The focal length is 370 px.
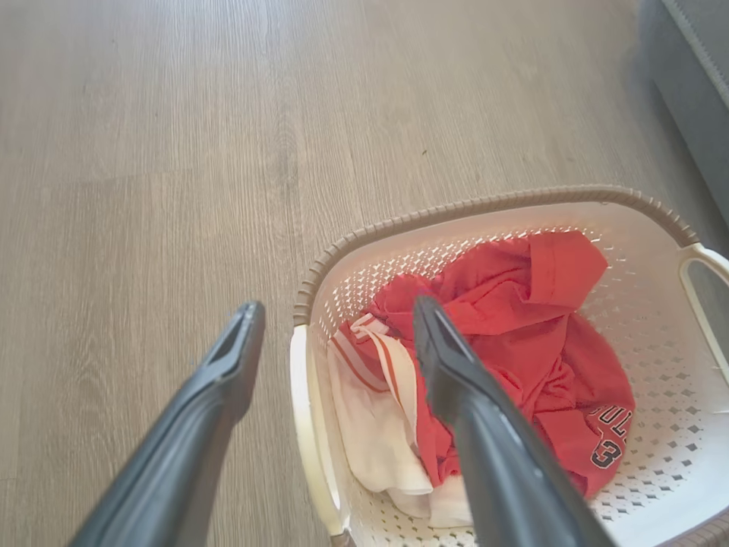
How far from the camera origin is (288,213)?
0.432 m

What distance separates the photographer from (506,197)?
0.278 m

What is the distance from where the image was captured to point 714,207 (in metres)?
0.464

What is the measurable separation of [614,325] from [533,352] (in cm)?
8.9

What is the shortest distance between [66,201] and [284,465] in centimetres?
39.3

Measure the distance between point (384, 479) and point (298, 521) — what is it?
0.105 meters

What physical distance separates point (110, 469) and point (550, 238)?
0.446 m

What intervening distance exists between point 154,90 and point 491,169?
457 mm

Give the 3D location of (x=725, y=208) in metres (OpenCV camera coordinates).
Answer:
(0.386, -0.069, 0.394)

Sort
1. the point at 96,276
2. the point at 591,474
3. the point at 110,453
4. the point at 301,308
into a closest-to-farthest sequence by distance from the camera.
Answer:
the point at 301,308 < the point at 591,474 < the point at 110,453 < the point at 96,276

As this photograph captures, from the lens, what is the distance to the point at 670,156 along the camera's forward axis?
48.8cm

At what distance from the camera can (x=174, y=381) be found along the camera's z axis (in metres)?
0.363

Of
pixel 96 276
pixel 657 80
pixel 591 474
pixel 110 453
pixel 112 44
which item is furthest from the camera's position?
pixel 112 44

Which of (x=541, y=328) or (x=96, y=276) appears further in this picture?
(x=96, y=276)

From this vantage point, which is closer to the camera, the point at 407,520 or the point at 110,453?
the point at 407,520

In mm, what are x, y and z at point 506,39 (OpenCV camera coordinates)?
(209, -347, 538)

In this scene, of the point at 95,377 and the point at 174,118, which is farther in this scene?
the point at 174,118

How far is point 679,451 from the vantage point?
27.6cm

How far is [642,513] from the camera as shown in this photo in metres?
0.244

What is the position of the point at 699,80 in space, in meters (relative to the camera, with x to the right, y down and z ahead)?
(0.352, -0.203, 0.381)

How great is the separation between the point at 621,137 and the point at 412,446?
0.486 meters

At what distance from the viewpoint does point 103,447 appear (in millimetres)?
340

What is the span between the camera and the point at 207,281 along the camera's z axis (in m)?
0.399
